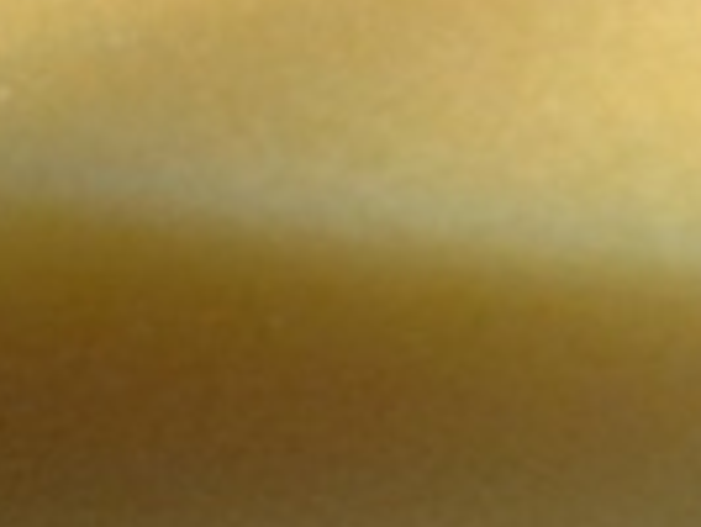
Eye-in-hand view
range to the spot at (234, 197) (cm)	3.3
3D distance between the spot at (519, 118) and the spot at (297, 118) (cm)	0.7
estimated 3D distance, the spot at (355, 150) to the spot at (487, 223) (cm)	0.4
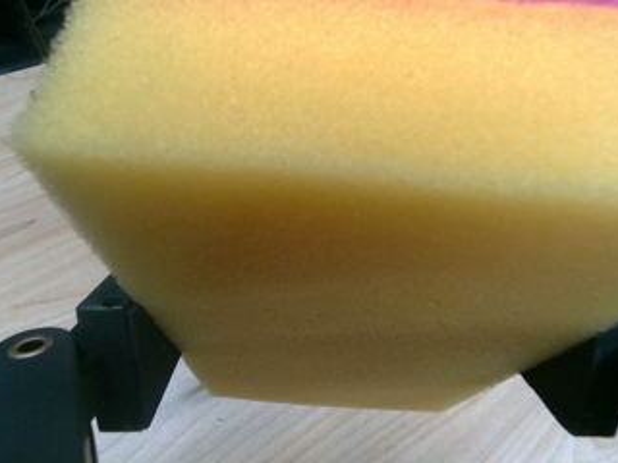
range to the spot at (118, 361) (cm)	6.8
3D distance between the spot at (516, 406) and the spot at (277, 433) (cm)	12.4
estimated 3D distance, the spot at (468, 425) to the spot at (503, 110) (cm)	21.5
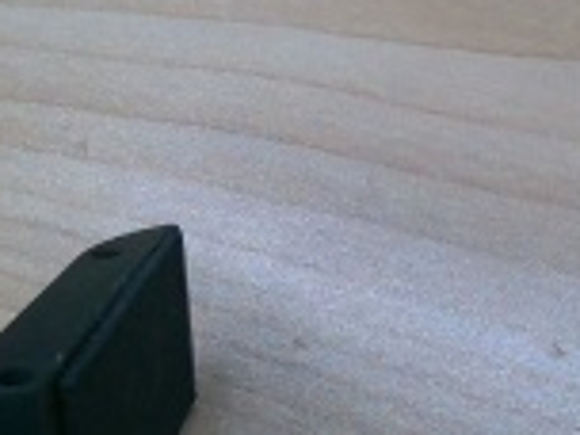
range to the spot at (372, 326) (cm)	11.0
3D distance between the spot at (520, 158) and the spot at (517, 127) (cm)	0.5
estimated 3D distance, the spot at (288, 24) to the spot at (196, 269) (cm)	4.5
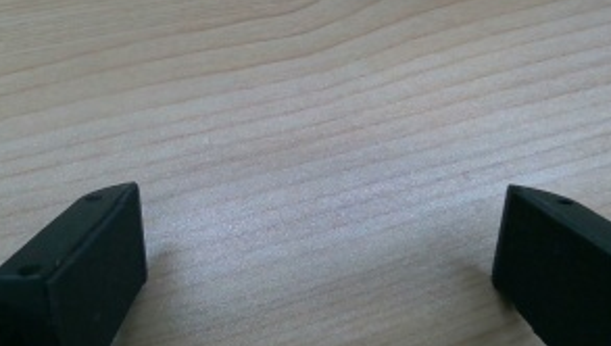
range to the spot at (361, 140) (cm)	12.2
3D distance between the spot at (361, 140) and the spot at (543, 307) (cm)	5.9
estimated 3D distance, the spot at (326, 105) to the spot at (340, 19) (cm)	3.4
